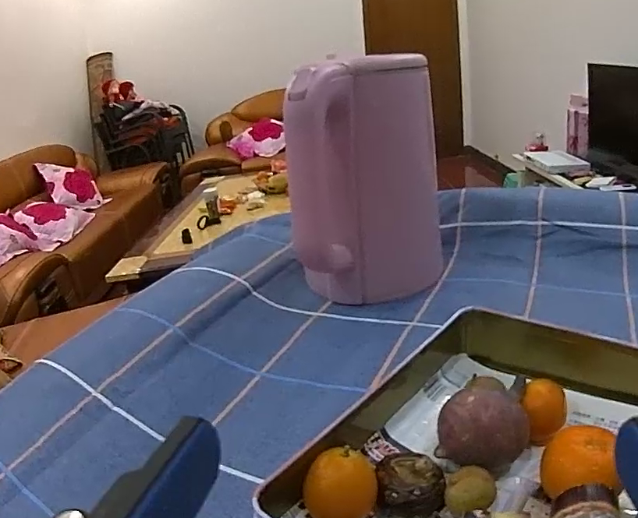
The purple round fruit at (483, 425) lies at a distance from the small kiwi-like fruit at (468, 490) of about 0.033 metres.
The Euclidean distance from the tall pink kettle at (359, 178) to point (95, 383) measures 0.263 metres.
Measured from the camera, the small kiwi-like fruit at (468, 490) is 0.196 metres away.
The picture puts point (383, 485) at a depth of 0.207 metres.
